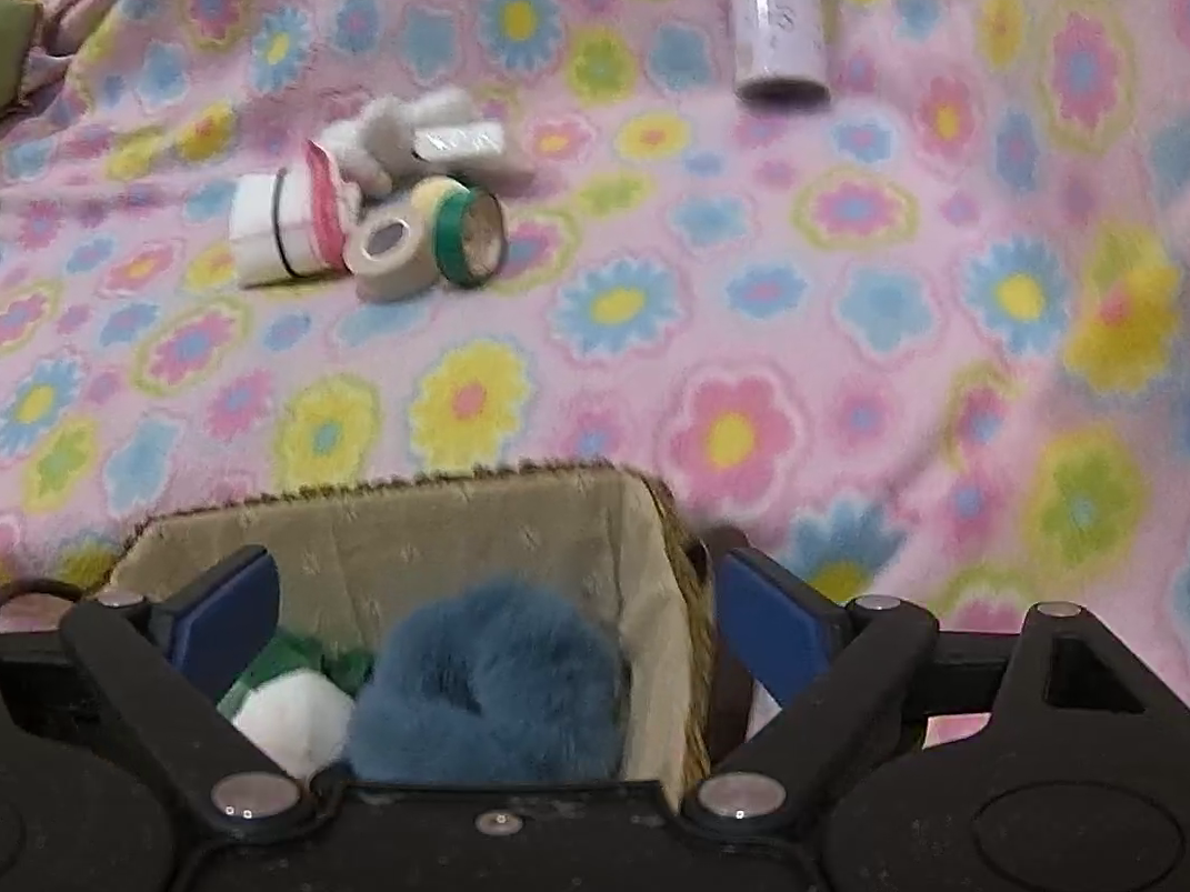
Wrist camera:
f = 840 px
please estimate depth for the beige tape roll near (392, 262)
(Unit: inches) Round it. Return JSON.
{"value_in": 17}

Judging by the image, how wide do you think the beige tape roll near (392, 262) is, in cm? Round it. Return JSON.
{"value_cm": 5}

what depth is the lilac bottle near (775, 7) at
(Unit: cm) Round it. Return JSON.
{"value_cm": 48}

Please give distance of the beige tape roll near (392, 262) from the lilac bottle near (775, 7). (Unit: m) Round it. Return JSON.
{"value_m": 0.30}

